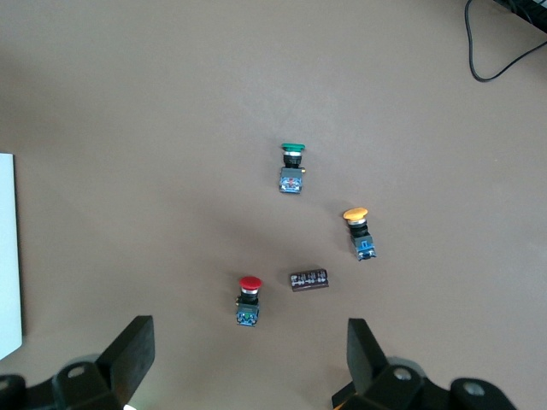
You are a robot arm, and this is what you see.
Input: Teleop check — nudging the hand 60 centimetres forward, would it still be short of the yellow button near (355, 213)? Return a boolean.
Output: false
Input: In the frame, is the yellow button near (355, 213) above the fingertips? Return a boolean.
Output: True.
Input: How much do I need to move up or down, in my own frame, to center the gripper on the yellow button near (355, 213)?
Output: Seen from the wrist camera, the yellow button near (355, 213) sits off the gripper axis vertically, at 0.6 centimetres up.
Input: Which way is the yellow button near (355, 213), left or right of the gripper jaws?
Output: In this image, the yellow button near (355, 213) sits on the gripper's right.
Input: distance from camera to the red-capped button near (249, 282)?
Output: The red-capped button near (249, 282) sits 55.5 centimetres from the camera.
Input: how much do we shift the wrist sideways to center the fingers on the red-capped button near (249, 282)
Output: Lining my fingers up with the red-capped button near (249, 282) takes a sideways move of 2.9 centimetres to the left.
